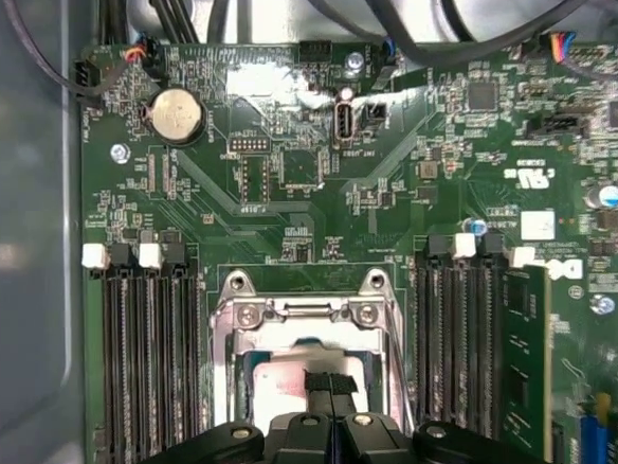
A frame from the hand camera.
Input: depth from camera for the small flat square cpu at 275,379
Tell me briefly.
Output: 159mm from the camera.
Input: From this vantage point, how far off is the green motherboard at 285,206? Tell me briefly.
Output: The green motherboard at 285,206 sits about 172mm away.
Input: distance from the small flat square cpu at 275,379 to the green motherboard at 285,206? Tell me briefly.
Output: The distance is about 68mm.
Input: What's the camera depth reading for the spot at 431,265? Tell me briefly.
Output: The depth is 170mm.
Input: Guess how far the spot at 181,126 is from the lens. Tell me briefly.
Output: 165mm.
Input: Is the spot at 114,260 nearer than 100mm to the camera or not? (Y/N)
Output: N.
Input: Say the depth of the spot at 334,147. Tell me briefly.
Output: 173mm or so.
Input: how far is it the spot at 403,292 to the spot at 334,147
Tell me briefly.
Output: I'd say 66mm.
